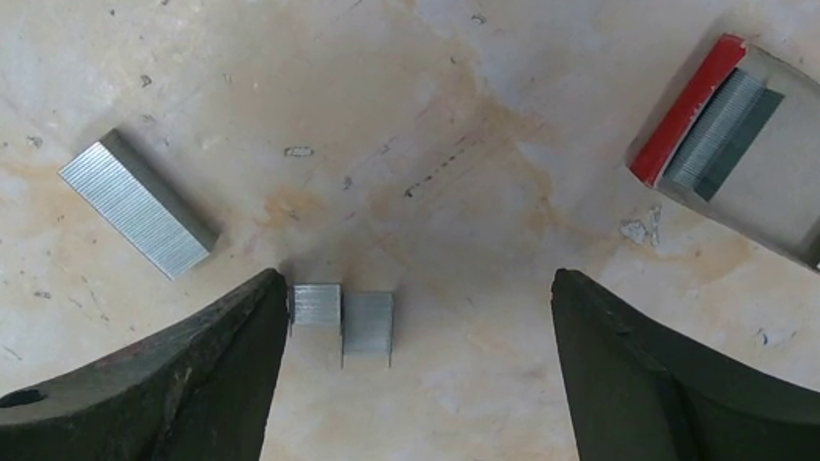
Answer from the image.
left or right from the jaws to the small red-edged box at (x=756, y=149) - right
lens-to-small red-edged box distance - 15.1 cm
